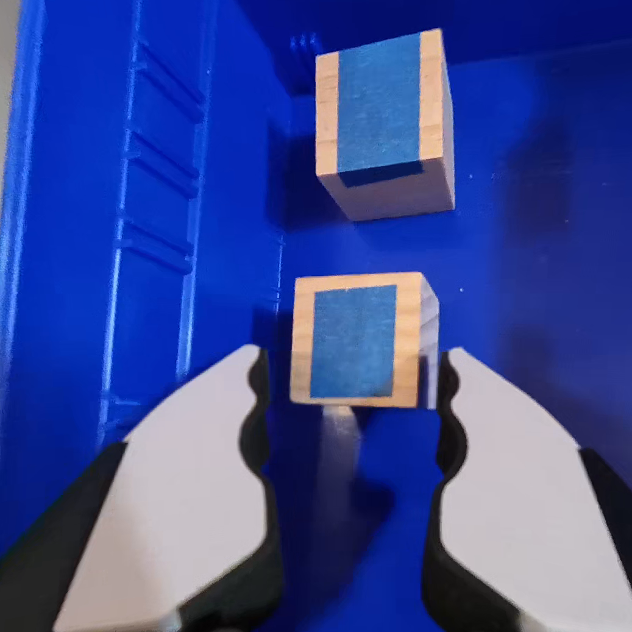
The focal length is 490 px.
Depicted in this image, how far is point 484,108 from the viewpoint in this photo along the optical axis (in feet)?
0.601

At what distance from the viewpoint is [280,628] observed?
17.3cm

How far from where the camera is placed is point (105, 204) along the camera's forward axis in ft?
0.427

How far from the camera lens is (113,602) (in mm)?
63

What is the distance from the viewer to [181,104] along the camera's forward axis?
0.155 meters

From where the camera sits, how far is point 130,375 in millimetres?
133

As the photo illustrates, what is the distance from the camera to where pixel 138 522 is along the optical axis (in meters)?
0.075

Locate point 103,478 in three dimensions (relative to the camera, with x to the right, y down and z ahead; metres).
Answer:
(-0.036, 0.029, 0.085)

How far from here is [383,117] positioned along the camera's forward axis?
0.153m

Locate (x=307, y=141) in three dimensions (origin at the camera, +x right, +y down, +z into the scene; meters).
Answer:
(-0.002, -0.066, 0.206)

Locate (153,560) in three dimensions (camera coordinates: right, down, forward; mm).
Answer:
(-23, 36, 69)

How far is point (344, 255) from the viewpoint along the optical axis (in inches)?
7.55
